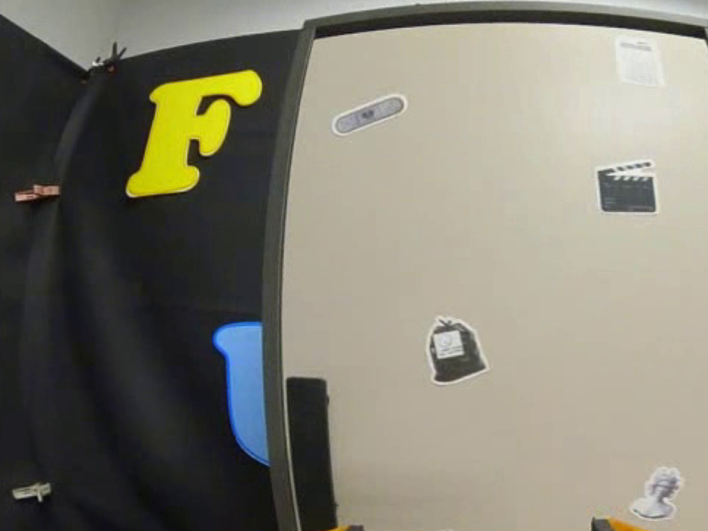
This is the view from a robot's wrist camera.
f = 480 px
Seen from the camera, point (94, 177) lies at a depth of 940 mm.
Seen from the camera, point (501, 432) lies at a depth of 294 mm.
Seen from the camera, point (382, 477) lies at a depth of 313 mm.
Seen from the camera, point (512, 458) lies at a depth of 288 mm.
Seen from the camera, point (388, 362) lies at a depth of 325 mm.
